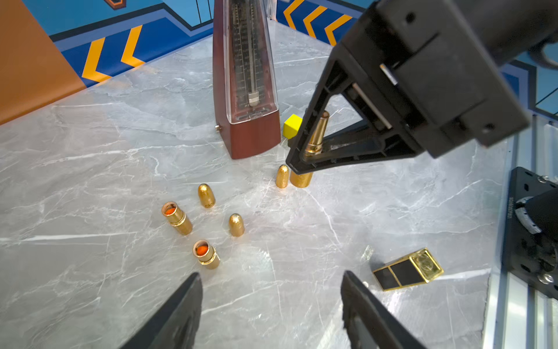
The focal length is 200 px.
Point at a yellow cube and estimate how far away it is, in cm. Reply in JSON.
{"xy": [292, 125], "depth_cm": 33.2}
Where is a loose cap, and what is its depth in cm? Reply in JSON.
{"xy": [282, 176], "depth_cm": 28.2}
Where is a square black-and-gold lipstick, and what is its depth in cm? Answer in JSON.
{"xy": [408, 269], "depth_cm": 18.9}
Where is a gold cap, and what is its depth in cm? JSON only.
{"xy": [206, 196], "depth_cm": 25.7}
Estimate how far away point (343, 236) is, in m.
0.267
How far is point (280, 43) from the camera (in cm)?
54.4
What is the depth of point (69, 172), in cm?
29.3
